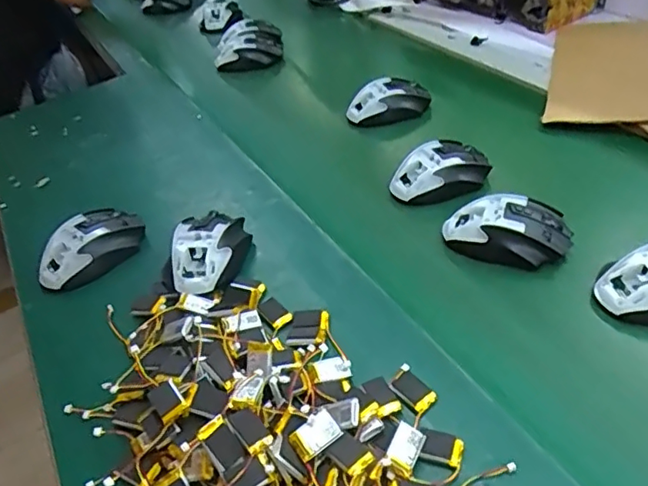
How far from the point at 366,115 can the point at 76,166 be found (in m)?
0.407

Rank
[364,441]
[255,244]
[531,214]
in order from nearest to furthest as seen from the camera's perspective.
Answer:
[364,441] → [531,214] → [255,244]

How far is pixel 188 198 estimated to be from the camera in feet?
2.166

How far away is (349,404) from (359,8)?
35.65 inches

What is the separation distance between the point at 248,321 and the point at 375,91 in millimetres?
422

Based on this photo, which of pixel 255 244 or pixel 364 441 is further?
pixel 255 244

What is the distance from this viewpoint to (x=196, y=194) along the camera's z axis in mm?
661

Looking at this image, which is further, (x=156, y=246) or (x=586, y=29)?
(x=586, y=29)

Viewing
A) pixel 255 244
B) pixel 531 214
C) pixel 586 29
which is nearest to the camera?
pixel 531 214

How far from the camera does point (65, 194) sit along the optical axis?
2.619ft

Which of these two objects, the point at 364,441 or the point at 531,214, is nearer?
the point at 364,441

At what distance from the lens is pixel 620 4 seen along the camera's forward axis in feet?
3.184

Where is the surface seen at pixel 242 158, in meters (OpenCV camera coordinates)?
(-0.101, -0.104, 0.683)

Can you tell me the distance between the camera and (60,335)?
53.9 cm

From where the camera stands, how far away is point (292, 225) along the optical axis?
592 mm

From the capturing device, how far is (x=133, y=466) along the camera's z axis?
0.397 meters

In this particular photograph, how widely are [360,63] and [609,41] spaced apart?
20.09 inches

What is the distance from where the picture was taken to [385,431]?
393 millimetres

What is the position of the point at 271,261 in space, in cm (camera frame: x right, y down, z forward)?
(-5.4, 1.9, 56.7)

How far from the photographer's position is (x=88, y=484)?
40.0 cm

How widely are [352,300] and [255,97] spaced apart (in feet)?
2.006

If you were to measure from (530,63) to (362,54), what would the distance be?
0.423m

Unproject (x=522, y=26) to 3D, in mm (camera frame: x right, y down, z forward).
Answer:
(342, -373, 958)
